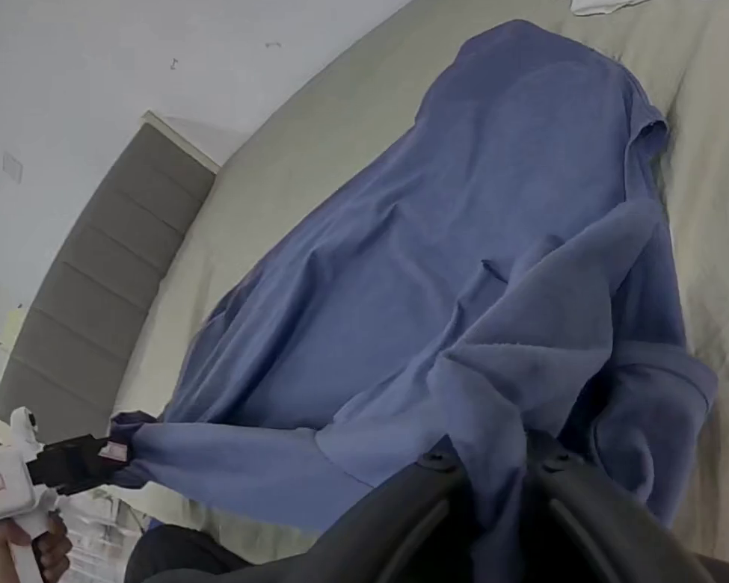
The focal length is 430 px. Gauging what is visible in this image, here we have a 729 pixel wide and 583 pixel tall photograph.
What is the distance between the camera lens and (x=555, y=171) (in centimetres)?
24.2

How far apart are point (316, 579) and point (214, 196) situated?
1.403 m

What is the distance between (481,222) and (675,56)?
204mm

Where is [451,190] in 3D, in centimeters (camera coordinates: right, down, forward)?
(6.5, -7.8, 31.6)

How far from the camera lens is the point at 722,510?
110 mm

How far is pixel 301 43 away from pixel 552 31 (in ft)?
3.265

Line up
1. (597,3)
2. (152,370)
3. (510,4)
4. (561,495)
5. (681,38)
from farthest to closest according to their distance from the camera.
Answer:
1. (152,370)
2. (510,4)
3. (597,3)
4. (681,38)
5. (561,495)

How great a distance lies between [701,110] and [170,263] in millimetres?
1479

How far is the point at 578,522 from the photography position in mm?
62

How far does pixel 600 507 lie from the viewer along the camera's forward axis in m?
0.063

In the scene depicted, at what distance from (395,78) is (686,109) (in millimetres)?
497

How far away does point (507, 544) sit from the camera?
0.085 metres

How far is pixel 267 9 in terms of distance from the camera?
3.515 ft

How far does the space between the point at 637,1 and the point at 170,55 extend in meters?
1.450

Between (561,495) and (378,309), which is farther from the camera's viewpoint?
(378,309)

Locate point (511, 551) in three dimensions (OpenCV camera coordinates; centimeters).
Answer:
(3.0, 6.2, 8.4)

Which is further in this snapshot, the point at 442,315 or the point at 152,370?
the point at 152,370

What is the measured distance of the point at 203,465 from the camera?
30.0 centimetres

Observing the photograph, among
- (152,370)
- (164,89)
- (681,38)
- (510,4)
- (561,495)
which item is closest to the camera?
(561,495)

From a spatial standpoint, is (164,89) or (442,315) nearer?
(442,315)

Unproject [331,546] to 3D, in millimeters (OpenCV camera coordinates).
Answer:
(-8, 44, 67)

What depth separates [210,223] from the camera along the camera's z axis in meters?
1.102

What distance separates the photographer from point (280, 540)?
0.300 meters
